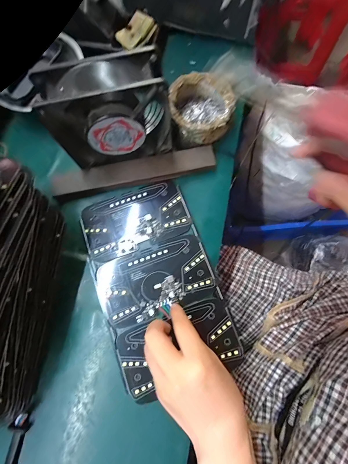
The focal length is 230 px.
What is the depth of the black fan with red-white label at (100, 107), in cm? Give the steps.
Edge pixels: (33, 107), (165, 81)
Physical size ≈ 14.4 cm
Size in pixels = √((165 − 33)² + (107 − 81)²) = 135 px
Distance from the camera = focal length × physical size ÷ size in pixels = 230 × 14.4 ÷ 135 = 24.5 cm
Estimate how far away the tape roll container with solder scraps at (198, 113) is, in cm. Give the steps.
Edge pixels: (200, 72), (200, 145)
Physical size ≈ 9.6 cm
Size in pixels = 145 − 72 = 73 px
Distance from the camera = focal length × physical size ÷ size in pixels = 230 × 9.6 ÷ 73 = 30.2 cm
